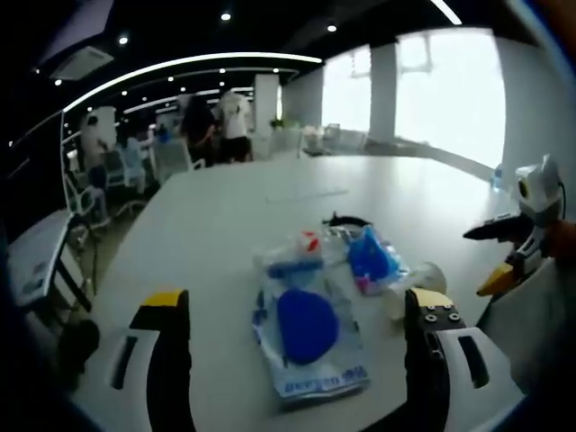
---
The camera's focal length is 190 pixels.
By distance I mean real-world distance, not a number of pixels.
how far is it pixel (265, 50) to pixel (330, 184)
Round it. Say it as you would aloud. Four hundred twenty-three centimetres
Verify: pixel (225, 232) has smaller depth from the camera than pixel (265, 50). Yes
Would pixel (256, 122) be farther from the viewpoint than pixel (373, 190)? Yes
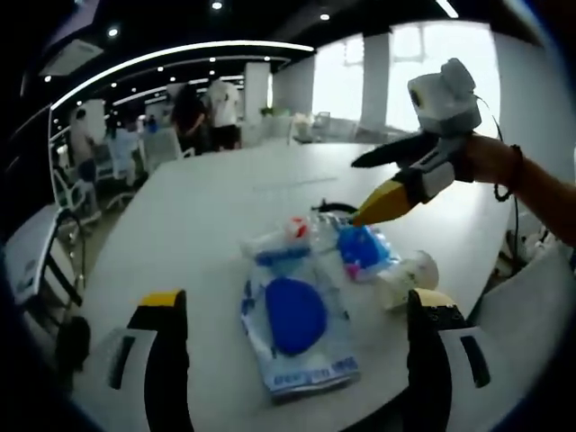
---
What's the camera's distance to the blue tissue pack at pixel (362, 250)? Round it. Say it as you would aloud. Thirty centimetres
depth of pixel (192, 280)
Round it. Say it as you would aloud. Twenty-five centimetres
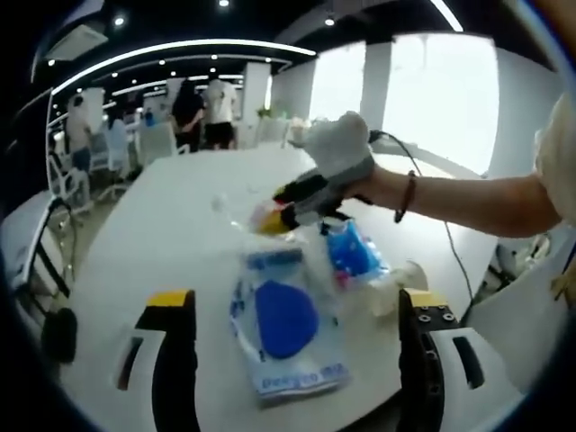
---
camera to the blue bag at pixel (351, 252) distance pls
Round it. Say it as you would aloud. Thirty-one centimetres
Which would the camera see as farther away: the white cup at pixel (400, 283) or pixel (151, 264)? Pixel (151, 264)
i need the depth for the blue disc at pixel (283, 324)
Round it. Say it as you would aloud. Twenty centimetres
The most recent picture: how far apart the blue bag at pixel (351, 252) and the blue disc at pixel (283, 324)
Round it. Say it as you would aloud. Seventeen centimetres
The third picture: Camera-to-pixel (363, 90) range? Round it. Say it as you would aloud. Two hundred fifty-seven centimetres
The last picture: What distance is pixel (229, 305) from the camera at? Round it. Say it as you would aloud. Twenty-two centimetres
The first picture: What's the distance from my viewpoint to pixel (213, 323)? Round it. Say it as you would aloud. Twenty-one centimetres
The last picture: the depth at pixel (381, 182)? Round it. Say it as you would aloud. Twenty-two centimetres
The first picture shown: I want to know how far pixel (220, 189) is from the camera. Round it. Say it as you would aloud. Sixty-seven centimetres
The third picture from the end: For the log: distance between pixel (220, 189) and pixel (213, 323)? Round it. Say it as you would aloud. Fifty-five centimetres
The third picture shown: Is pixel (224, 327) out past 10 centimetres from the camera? Yes
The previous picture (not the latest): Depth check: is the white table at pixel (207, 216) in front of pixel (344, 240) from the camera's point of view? No
